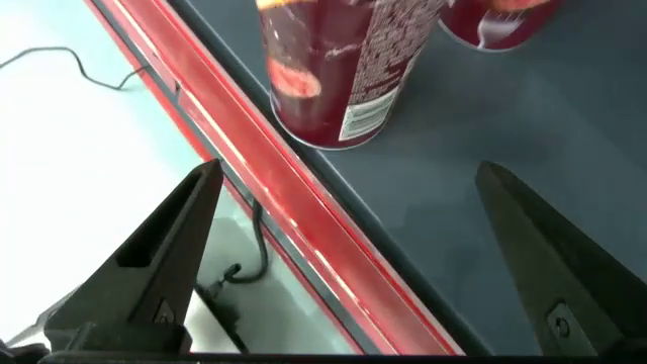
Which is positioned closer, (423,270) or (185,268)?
(185,268)

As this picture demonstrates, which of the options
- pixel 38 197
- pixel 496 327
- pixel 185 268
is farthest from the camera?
pixel 38 197

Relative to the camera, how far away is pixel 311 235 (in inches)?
6.78

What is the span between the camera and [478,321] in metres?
0.148

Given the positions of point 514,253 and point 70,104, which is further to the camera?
point 70,104

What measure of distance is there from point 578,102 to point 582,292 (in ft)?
0.545

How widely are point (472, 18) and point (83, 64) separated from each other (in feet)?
4.578

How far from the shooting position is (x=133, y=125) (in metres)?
1.103

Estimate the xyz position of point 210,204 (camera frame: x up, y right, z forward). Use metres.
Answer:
(-0.007, -0.037, 0.109)

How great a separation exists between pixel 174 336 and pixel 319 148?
0.370ft

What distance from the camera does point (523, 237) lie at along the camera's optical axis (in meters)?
0.091

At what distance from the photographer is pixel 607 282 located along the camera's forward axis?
7.1 cm

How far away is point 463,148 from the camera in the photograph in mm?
174

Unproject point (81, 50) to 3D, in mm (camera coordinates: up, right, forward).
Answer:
(478, -872, 1177)

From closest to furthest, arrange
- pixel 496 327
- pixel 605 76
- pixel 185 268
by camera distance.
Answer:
pixel 185 268 → pixel 496 327 → pixel 605 76

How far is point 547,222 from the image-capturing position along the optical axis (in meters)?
0.087

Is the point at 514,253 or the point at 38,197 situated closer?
the point at 514,253

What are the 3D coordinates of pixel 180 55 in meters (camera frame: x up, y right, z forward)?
(0.076, -0.085, 0.195)

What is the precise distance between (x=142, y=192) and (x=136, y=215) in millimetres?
75

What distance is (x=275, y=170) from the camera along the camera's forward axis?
17.7 centimetres

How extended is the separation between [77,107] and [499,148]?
134.7 centimetres

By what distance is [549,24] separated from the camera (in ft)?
0.661

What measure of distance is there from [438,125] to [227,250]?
958 mm
